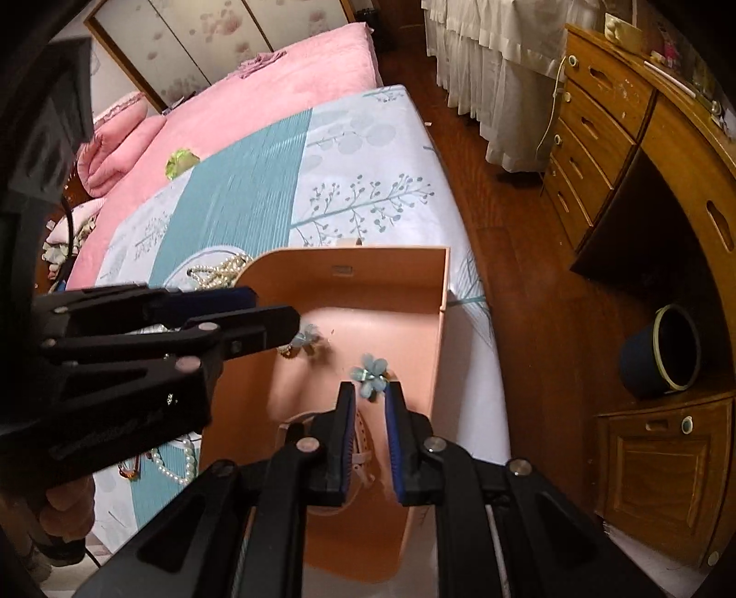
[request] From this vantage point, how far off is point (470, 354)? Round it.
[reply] 16 centimetres
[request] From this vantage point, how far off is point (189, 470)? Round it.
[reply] 18 centimetres
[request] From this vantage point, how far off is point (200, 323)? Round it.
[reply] 9 centimetres
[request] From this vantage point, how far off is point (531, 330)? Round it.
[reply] 76 centimetres
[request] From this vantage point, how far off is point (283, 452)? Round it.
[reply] 7 centimetres
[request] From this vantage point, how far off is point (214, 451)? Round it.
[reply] 14 centimetres
